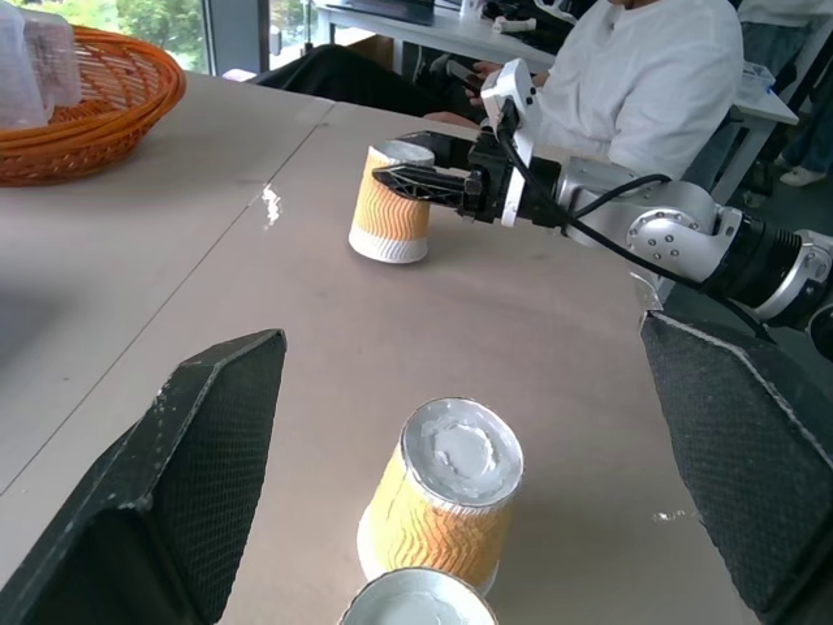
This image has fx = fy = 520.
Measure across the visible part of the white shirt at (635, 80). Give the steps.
True size ≈ 34.3 cm
Edges: (549, 69), (735, 94)
Size in pixels = √((735 - 549)² + (94 - 69)²) = 188 px
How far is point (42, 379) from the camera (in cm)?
29.6
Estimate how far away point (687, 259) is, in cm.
33.9
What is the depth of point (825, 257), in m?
0.318
